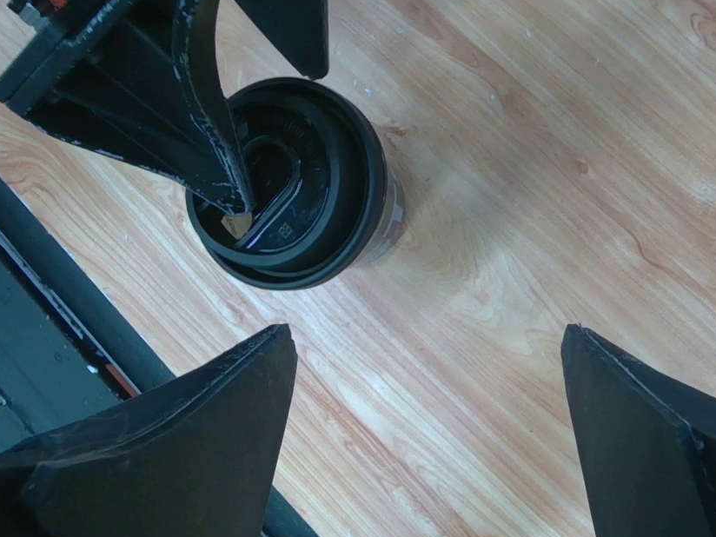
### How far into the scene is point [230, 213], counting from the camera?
Around 22.9 cm.

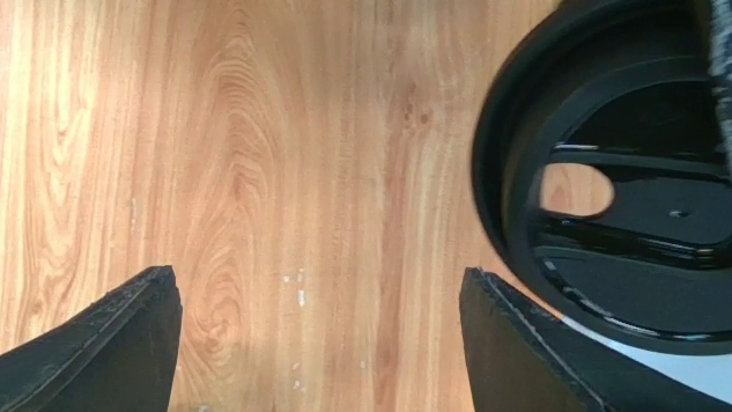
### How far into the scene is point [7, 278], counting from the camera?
Around 35.6 cm.

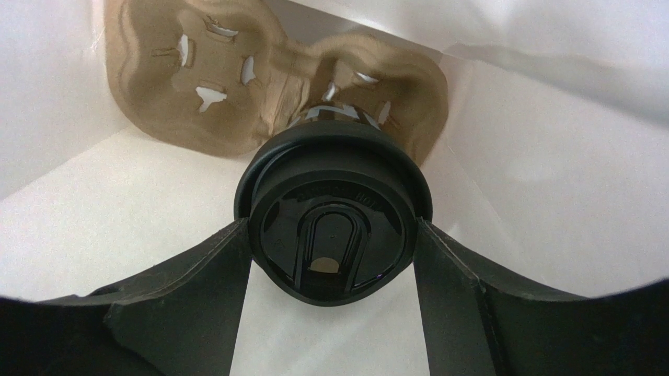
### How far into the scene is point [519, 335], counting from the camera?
Around 6.0 cm.

